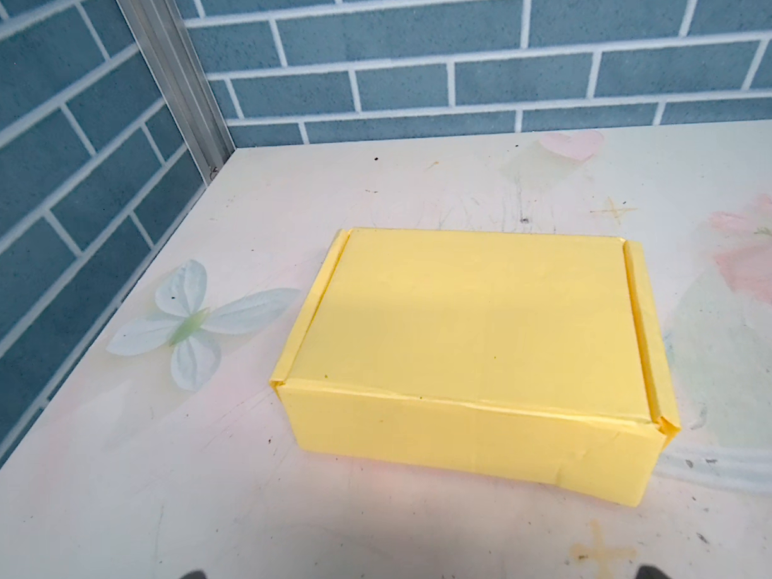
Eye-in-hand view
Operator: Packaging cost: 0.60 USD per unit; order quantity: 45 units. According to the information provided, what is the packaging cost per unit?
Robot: 0.60 USD per unit
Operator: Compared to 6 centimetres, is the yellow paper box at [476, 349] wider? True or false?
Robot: true
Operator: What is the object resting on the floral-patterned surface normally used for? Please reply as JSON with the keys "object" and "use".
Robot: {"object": "box", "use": "storing or packaging small items"}
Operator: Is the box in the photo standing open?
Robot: No, it is closed.
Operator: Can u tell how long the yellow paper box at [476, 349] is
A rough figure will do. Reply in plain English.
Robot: The true length of the yellow paper box at [476, 349], not its pixel size, is 16 centimetres.
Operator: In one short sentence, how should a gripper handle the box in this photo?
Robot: Grip it gently by two opposite sides so that its thin walls are not crushed.
